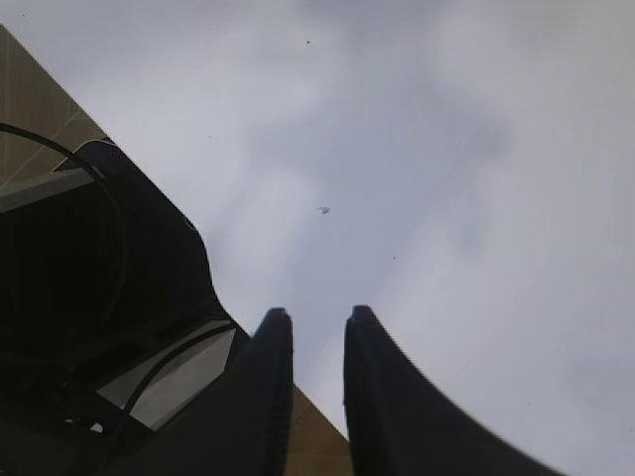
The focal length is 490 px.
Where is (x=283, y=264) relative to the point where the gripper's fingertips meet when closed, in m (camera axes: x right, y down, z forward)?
(-0.024, 0.006, 0.214)

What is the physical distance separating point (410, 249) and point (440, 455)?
0.27 meters

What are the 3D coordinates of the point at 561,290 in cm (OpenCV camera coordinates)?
(16.1, 4.7, 32.8)

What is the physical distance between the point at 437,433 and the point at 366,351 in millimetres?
26

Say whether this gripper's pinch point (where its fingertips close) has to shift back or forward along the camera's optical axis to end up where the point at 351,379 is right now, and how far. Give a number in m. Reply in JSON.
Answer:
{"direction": "back", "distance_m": 0.018}

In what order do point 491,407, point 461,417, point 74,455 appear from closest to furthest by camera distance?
point 461,417
point 491,407
point 74,455

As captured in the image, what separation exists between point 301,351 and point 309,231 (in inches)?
3.24

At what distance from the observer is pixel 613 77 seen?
330mm

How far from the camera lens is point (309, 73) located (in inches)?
13.28

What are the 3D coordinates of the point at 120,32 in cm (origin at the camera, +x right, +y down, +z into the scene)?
(-13.9, -13.1, 34.3)

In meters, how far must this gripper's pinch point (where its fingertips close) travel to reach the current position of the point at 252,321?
0.22

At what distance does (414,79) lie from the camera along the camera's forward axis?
0.33 metres

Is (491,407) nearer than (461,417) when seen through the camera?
No

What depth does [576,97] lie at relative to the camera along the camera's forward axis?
0.33 m

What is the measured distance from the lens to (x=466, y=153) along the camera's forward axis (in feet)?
1.09

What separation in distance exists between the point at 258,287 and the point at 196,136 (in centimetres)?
11.3

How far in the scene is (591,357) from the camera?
32.6 cm

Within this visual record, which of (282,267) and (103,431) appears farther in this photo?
(103,431)

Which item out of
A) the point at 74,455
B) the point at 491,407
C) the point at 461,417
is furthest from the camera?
the point at 74,455

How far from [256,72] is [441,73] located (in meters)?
0.13

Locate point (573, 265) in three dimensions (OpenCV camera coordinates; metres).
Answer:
(0.170, 0.031, 0.328)

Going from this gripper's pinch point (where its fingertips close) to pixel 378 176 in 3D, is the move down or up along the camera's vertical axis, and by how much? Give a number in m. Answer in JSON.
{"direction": "up", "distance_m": 0.055}

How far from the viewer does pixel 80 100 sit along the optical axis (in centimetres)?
34.3

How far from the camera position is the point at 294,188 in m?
0.34

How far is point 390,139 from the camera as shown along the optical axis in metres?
0.33

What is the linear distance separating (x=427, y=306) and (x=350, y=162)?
0.11 m

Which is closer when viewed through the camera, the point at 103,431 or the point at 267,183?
the point at 267,183
